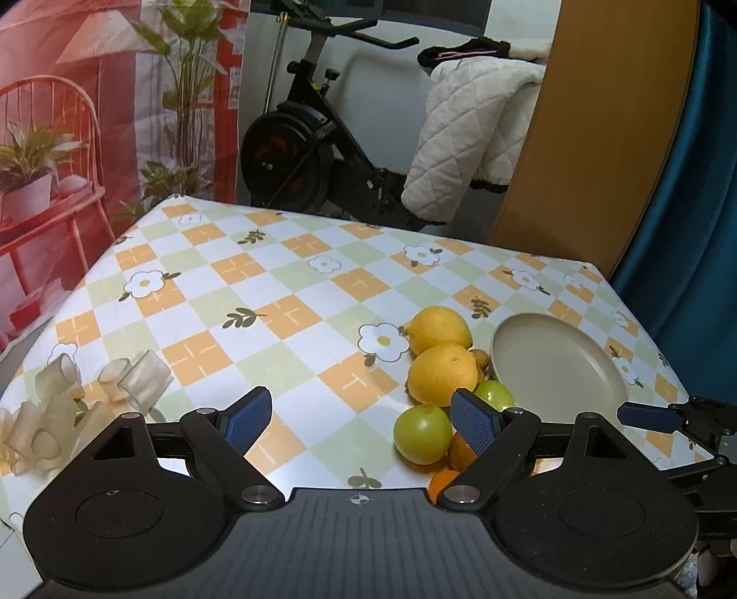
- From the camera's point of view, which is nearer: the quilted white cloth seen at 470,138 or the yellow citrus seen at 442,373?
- the yellow citrus
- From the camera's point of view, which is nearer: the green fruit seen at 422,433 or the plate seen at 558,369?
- the green fruit
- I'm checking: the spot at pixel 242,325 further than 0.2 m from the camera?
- yes
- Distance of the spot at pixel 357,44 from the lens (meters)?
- 1.117 m
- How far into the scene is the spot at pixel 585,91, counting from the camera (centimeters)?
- 47.0 cm
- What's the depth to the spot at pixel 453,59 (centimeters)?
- 78.9 cm
